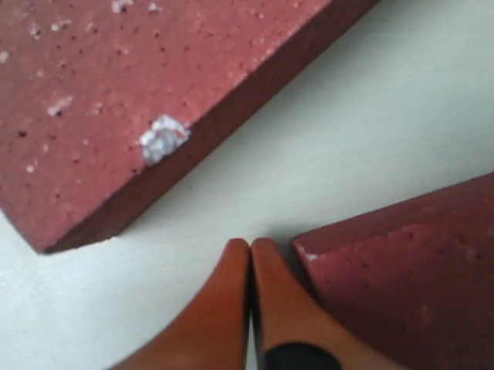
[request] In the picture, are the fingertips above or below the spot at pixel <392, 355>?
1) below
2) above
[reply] 2
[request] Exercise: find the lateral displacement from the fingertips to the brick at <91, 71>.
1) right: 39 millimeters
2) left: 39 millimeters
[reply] 2
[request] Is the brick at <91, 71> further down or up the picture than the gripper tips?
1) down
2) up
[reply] 2
